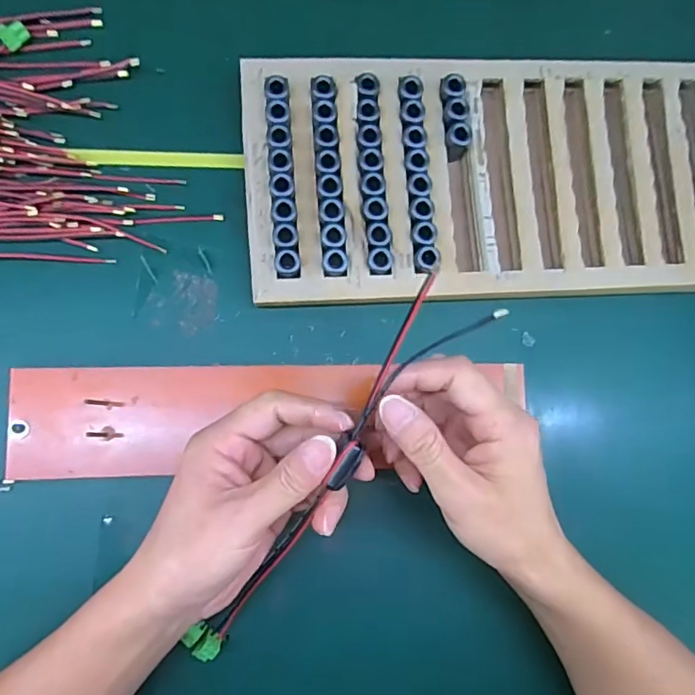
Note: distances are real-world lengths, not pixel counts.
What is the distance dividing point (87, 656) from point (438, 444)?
0.21m

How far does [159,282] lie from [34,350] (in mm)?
93

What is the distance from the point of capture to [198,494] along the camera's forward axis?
0.918ft

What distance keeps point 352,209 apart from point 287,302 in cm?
7.8

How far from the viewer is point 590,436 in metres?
0.39

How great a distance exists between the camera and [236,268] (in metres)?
0.39

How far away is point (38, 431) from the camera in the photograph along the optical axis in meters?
0.34

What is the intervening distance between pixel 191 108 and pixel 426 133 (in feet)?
0.59

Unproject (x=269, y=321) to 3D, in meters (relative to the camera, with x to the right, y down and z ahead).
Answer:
(-0.055, -0.018, 0.383)

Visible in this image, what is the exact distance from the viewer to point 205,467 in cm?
28.6

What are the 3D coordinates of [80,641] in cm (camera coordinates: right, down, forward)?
(-13.9, 15.3, 27.5)

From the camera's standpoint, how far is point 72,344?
0.37 metres

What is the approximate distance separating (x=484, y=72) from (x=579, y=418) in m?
0.26

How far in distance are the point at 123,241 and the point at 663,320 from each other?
0.40 meters

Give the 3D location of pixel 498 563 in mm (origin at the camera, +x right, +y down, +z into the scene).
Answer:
(83, 119, 288)

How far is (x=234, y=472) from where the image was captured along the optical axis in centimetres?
29.2

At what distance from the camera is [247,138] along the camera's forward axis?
382 millimetres

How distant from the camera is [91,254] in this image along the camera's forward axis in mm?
378
